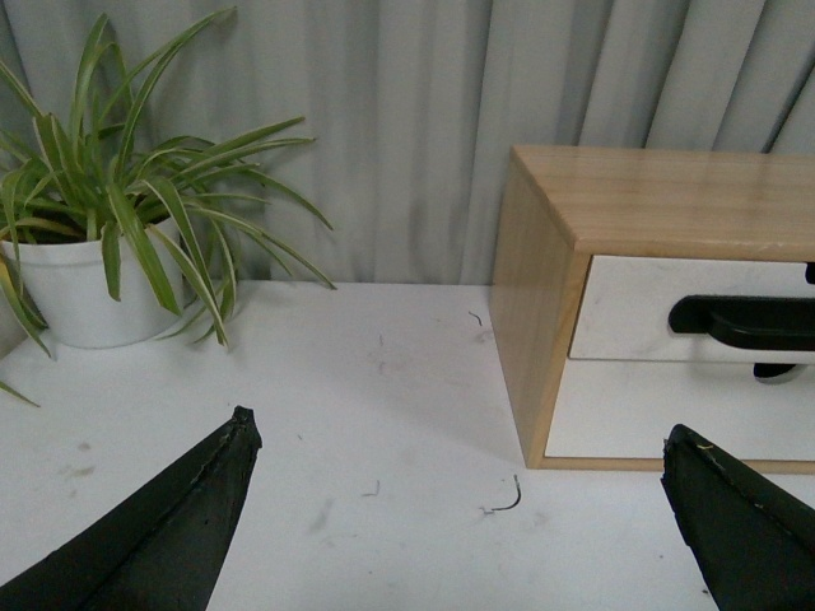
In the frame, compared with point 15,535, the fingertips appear higher.
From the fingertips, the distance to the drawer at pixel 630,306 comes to 275 mm.
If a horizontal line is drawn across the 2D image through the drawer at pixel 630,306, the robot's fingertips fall below it.
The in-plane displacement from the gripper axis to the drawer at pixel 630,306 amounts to 140 mm to the right and 95 mm down.
